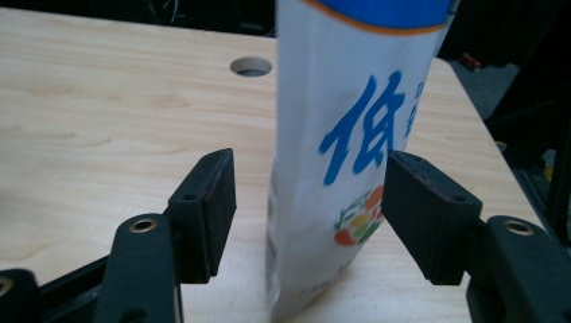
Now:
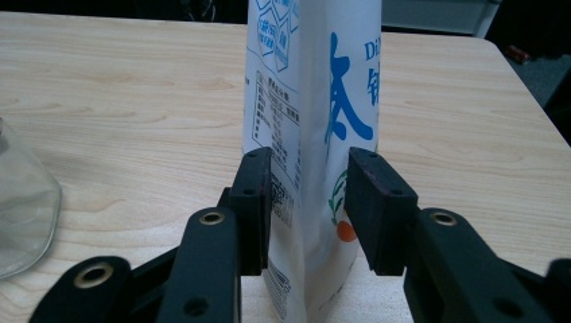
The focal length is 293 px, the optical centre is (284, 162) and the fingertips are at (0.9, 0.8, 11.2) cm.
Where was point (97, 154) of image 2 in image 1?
[25, 185]
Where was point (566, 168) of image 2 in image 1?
[511, 200]
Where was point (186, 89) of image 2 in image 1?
[135, 106]
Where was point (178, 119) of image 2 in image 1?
[124, 142]
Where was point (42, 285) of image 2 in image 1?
out of view
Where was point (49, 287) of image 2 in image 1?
out of view
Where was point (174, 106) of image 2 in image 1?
[120, 127]
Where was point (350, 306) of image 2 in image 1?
out of view
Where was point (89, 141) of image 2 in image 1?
[16, 170]
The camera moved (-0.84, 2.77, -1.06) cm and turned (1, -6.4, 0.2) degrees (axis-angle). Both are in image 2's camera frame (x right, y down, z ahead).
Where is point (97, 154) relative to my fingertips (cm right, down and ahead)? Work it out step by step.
Match in image 1: (25, 185)
Lens distortion: small
Without the rotation = (25, 185) rotated by (-1, 6.4, -0.2) degrees = (78, 189)
Shift in y = 189 − 154 = 35 px
Pixels from centre = 189 − 162 = 27 px
Depth = (focal length × move down − pixels from centre × move ahead) ÷ shift = (293 × 2.77 − 27 × (-1.06)) ÷ 35 = (811.61 − (-28.62)) ÷ 35 = 840.23 ÷ 35 = 24.0 cm
Right of the camera = (x − centre x) × depth ÷ focal length = (97 − 284) × 24.0 ÷ 293 = -15.3 cm
Down from the camera = (y − centre y) × depth ÷ focal length = (154 − 162) × 24.0 ÷ 293 = -0.7 cm
Offset = (right, down, depth) − fingertips = (-15.3, -0.7, 24.0) − (0.9, 0.8, 11.2) = (-16.2, -1.5, 12.8) cm
If I closed now, would that point be between the fingertips? no
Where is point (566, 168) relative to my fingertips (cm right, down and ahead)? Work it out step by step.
Match in image 1: (511, 200)
Lens distortion: small
Without the rotation = (511, 200) rotated by (-1, 6.4, -0.2) degrees = (569, 208)
Shift in y = 208 − 168 = 40 px
Pixels from centre = 208 − 162 = 46 px
Depth = (focal length × move down − pixels from centre × move ahead) ÷ shift = (293 × 2.77 − 46 × (-1.06)) ÷ 40 = (811.61 − (-48.76)) ÷ 40 = 860.37 ÷ 40 = 21.5 cm
Right of the camera ≈ 20.9 cm
Down from the camera ≈ 0.5 cm
Offset = (right, down, depth) − fingertips = (20.9, 0.5, 21.5) − (0.9, 0.8, 11.2) = (20.0, -0.3, 10.3) cm
If I closed now, would that point be between the fingertips? no
